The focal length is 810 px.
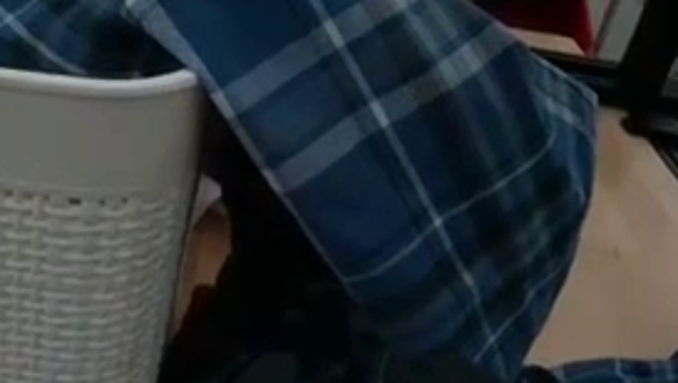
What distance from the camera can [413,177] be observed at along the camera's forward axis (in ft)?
0.533

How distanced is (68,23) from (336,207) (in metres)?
0.063

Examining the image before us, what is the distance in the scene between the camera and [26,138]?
0.433 feet

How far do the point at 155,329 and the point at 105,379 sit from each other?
0.61 inches

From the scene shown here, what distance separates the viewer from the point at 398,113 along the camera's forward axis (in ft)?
0.524

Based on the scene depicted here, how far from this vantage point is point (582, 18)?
7.677 ft

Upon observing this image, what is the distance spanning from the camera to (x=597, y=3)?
2.454 metres

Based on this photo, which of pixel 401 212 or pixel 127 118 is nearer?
pixel 127 118

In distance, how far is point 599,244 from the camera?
569 mm

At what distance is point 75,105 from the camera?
13.0 cm

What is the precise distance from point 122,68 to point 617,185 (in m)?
0.567

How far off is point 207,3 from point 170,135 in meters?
0.025

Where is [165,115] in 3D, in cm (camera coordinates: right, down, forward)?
(-3.0, -1.3, 13.8)

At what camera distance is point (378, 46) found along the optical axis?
158mm

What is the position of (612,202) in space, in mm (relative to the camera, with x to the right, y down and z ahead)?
(208, 10, 631)

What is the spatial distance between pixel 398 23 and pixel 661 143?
0.651 metres

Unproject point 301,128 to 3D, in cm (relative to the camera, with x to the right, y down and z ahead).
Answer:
(-0.7, -1.2, 15.1)

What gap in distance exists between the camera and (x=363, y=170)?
6.17 inches

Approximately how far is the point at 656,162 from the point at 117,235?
2.111 feet
